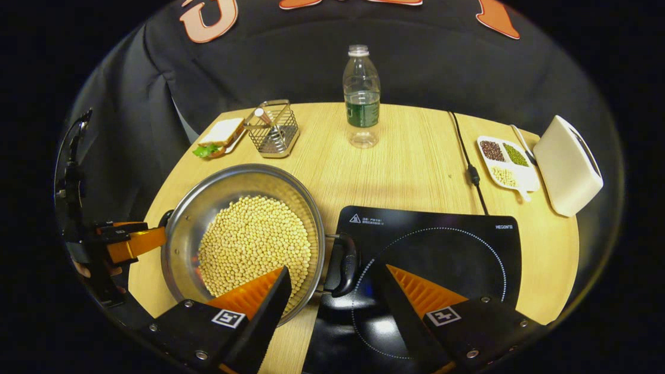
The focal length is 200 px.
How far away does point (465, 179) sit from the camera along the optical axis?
11.16 inches

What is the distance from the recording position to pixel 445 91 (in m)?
0.40

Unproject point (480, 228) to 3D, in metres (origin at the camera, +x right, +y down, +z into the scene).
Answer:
(0.197, 0.063, 0.193)

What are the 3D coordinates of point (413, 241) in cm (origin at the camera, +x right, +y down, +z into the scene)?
(9.5, 7.3, 20.3)

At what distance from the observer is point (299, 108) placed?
0.51 m

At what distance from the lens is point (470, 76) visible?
1.066ft

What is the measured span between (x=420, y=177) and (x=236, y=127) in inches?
16.85

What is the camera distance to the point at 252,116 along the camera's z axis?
33.0cm

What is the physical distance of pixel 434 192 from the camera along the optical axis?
28.0 centimetres

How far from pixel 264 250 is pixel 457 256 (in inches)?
9.75

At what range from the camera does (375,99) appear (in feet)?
0.89

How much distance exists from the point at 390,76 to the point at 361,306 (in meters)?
0.55

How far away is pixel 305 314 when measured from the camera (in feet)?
0.63

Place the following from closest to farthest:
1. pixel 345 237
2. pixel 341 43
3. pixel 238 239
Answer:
pixel 345 237 → pixel 238 239 → pixel 341 43

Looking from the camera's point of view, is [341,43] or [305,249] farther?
[341,43]

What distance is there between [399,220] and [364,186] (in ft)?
0.33

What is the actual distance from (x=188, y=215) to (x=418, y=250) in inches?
13.10

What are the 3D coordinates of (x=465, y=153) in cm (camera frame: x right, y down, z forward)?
(26.1, -7.5, 30.6)

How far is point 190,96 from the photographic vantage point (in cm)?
53.1

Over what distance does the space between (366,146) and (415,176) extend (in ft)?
0.37

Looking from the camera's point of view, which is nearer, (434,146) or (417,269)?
(417,269)

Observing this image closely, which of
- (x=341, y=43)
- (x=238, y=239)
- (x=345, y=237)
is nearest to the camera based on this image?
(x=345, y=237)

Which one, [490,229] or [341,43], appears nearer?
[490,229]
